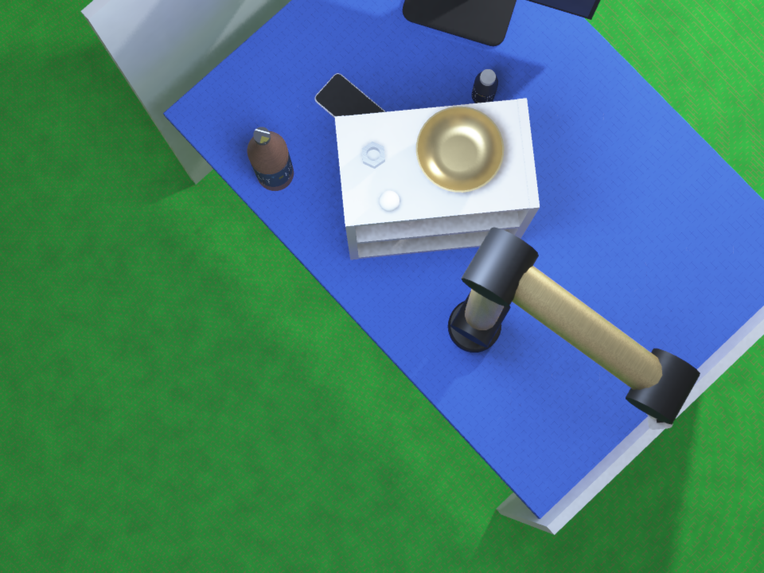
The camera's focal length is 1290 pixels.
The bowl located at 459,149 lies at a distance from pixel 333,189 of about 0.44 m.
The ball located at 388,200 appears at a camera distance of 2.21 m.
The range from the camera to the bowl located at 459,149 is 2.26 m.
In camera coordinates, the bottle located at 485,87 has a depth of 2.54 m.
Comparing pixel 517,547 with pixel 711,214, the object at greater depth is pixel 517,547.
